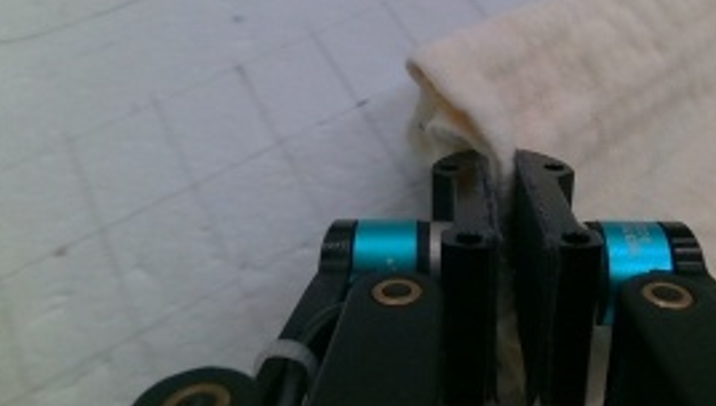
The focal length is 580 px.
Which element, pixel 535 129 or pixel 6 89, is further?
pixel 6 89

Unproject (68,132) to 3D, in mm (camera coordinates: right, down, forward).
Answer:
(-62, -16, 136)

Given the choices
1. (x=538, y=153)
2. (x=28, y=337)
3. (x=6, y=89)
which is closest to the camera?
(x=538, y=153)

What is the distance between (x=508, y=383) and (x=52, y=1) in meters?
0.141

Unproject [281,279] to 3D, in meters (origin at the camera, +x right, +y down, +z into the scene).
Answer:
(-0.014, 0.015, 0.117)

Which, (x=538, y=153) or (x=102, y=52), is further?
(x=102, y=52)

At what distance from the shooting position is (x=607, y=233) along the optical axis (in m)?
0.076

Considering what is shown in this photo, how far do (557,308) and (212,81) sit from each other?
0.319ft

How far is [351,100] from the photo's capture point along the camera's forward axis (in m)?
0.133

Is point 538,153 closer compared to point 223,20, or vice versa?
point 538,153

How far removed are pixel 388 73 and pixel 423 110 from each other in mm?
20

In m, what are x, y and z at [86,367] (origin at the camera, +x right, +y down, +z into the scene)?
(-0.048, 0.029, 0.113)

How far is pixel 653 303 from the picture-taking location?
6.4 cm

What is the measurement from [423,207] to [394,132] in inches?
0.84

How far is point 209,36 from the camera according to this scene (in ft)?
0.473

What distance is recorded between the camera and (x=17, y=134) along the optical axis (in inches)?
5.37

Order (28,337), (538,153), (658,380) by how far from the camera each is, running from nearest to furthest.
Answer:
(658,380) → (538,153) → (28,337)

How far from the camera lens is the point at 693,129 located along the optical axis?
108 millimetres

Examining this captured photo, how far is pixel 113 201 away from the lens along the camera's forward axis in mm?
127

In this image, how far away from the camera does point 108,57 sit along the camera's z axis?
0.471 ft

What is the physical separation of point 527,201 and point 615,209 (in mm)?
26

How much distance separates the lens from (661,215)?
97 millimetres
